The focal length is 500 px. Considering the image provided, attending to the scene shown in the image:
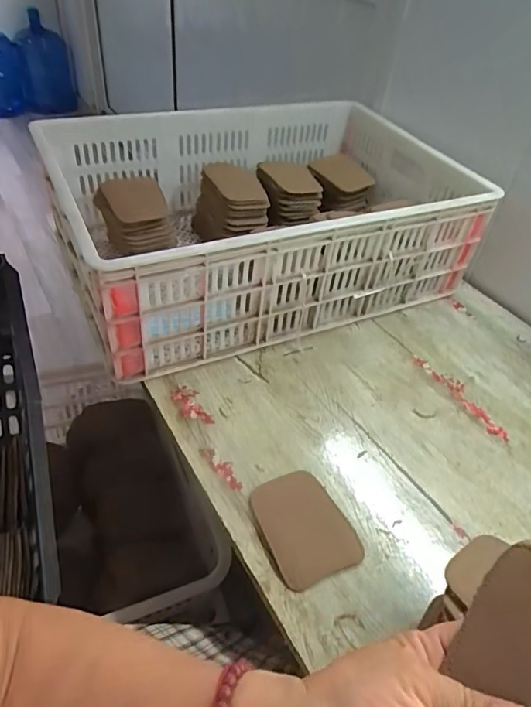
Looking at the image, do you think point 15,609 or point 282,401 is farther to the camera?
point 282,401

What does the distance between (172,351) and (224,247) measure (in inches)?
7.29

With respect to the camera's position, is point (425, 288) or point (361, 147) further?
point (361, 147)

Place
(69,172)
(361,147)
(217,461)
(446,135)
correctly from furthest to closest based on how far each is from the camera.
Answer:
(446,135), (361,147), (69,172), (217,461)

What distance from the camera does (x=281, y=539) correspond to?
50.2cm

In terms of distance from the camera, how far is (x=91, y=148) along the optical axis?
0.81 meters

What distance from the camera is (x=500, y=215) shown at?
0.83m

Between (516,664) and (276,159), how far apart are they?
3.043 feet

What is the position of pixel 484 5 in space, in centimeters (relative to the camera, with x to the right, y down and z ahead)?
(44.4, -70.4, 100.2)

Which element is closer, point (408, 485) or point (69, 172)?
point (408, 485)

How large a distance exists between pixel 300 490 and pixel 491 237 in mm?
598

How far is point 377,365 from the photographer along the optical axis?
71.7 centimetres

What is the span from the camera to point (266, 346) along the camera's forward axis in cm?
72.3

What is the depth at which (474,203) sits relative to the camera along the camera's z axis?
2.400 ft

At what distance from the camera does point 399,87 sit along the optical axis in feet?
3.66

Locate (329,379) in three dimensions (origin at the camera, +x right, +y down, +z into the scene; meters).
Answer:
(0.089, 0.036, 0.689)

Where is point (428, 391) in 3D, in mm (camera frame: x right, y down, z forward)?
(227, 52, 691)

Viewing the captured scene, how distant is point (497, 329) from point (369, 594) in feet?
1.72

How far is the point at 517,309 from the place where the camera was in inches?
36.35

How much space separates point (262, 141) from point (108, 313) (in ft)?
1.89

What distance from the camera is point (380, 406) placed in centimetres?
65.9

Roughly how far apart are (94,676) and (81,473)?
2.125 ft

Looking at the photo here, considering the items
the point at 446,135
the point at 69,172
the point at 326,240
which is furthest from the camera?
the point at 446,135
